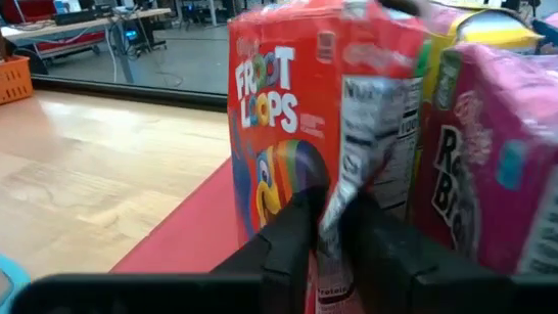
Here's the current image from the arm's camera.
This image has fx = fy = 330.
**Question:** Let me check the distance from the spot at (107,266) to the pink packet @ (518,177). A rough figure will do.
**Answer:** 21 centimetres.

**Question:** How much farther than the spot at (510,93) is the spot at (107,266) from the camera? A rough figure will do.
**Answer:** 13 centimetres.

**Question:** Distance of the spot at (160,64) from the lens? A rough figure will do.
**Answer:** 405 centimetres.

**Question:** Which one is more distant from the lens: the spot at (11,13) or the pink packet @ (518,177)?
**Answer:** The spot at (11,13).

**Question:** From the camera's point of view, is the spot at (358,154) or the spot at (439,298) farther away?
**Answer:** The spot at (358,154).

